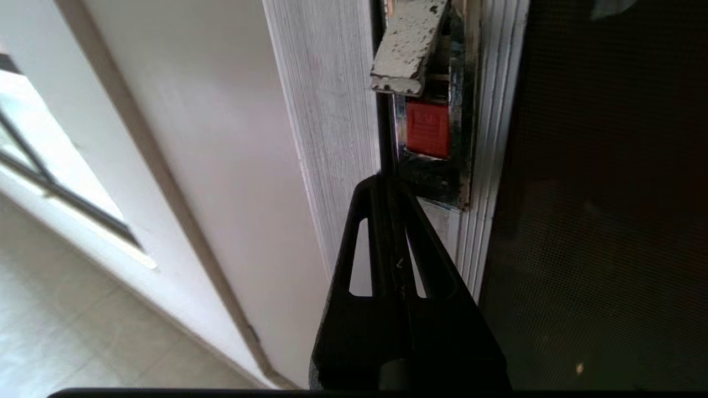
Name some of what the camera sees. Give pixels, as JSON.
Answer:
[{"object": "worn silver lever", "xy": [409, 46]}, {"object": "latch", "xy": [427, 128]}]

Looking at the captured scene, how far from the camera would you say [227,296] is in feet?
3.021
